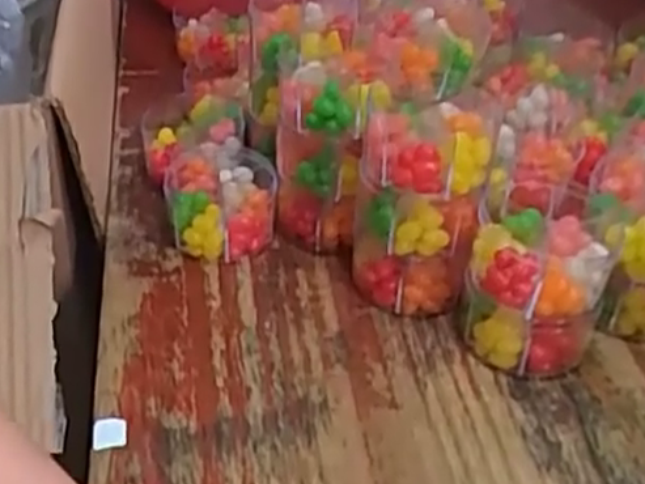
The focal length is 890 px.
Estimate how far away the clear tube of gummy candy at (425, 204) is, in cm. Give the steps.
Edge pixels: (443, 101), (409, 316)
Physical span ~ 11.7 cm
Span in pixels = sqrt((443 - 409)**2 + (316 - 101)**2) = 218 px
Depth = focal length * physical span / span in pixels = 890 * 11.7 / 218 = 47.8 cm
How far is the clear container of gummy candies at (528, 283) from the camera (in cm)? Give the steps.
Edge pixels: (536, 210), (536, 377)
Physical span ~ 8.6 cm
Span in pixels = 377 - 210 = 167 px
Depth = focal length * physical span / span in pixels = 890 * 8.6 / 167 = 45.8 cm
